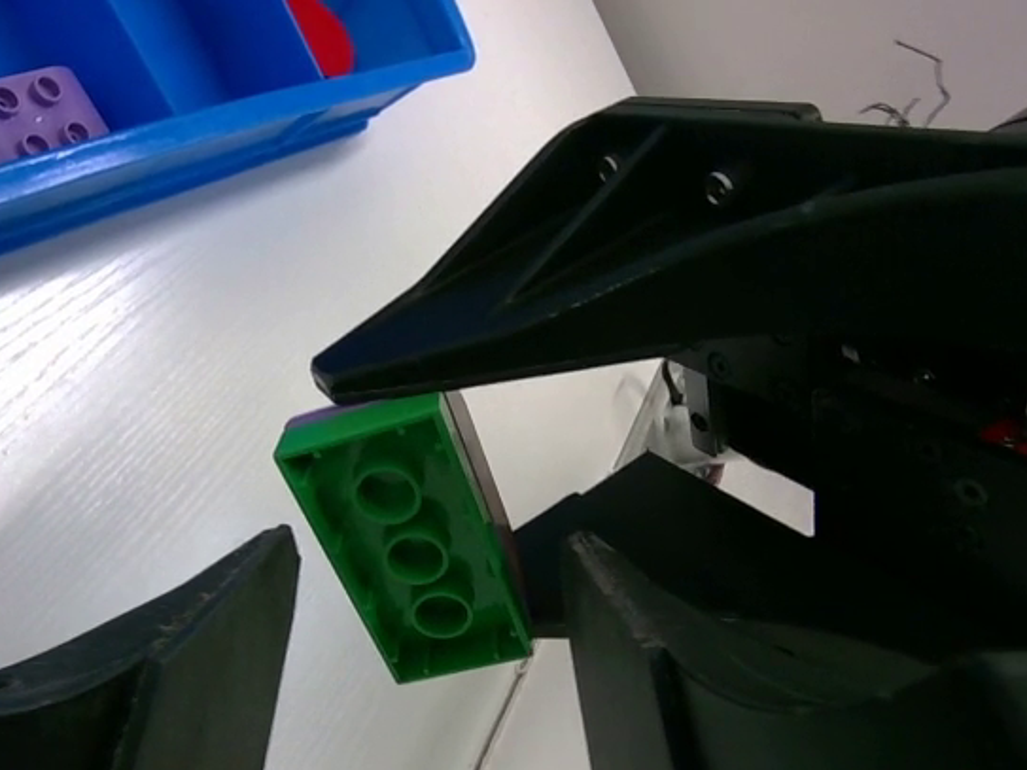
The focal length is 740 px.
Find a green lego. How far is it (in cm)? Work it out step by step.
Position in the image: (390, 483)
Edges: (334, 566), (500, 504)
Apparent size = √((500 - 334)² + (566 - 504)²) = 177 px
Actual size ≈ 3.5 cm
Depth = focal length · actual size / apparent size = 740 · 3.5 / 177 = 14.6 cm
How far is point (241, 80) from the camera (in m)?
0.345
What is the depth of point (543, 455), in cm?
50.1
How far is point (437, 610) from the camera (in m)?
0.158
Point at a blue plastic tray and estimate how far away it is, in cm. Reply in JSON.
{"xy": [210, 89], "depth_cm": 34.7}
